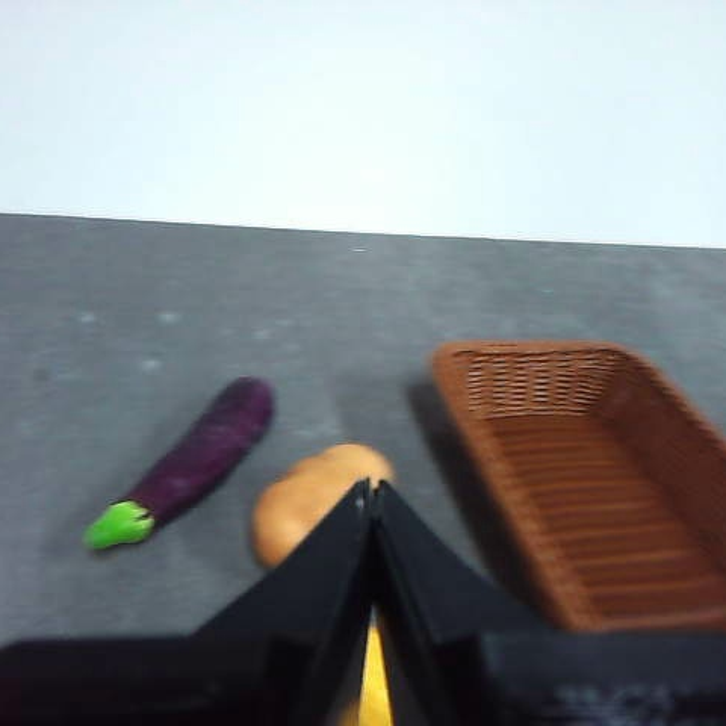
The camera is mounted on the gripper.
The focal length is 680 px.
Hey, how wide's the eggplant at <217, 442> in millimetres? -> 34
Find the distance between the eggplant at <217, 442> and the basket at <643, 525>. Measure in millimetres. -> 304
